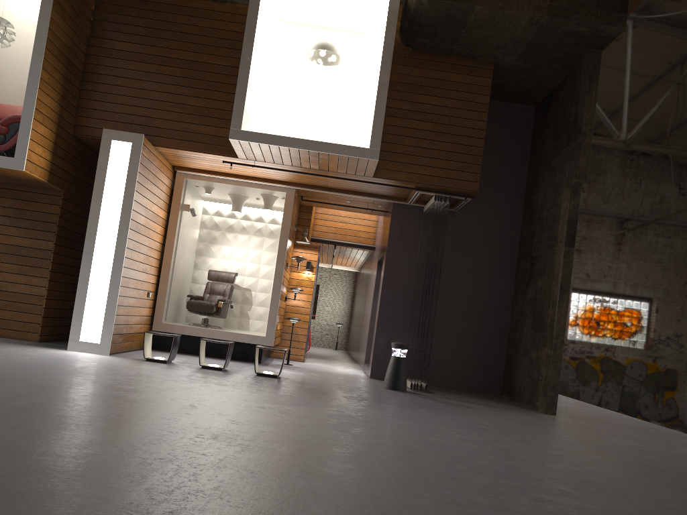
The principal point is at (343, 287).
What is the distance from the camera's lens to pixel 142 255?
891 cm

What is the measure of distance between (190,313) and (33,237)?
353cm

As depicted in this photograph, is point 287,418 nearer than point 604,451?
Yes

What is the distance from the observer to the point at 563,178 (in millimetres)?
8619

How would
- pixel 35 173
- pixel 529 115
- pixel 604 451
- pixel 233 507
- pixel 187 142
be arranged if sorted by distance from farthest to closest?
pixel 529 115
pixel 187 142
pixel 35 173
pixel 604 451
pixel 233 507

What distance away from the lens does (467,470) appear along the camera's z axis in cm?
395

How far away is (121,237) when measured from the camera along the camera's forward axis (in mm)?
8148

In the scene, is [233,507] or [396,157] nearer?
[233,507]

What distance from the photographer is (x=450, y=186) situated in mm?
8849

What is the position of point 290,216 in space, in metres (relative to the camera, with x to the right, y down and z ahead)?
(-0.89, -1.20, 10.01)

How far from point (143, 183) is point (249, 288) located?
11.7ft

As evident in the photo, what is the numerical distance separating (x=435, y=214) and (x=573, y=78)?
2.82 m

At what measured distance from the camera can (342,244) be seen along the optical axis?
12842 millimetres

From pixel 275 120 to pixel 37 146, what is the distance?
11.6ft

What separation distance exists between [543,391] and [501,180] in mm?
3886

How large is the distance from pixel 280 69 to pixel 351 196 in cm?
239

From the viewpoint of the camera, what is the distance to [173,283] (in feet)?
33.5

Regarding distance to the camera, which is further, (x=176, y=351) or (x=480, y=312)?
(x=480, y=312)

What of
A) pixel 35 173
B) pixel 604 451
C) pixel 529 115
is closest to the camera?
pixel 604 451

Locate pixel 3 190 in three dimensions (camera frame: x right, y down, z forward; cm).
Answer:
(-494, -141, 862)

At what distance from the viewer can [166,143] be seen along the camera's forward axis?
28.7ft

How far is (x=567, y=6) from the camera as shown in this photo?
24.9ft

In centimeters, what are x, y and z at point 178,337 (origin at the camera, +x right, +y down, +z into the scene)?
(-228, 70, 823)
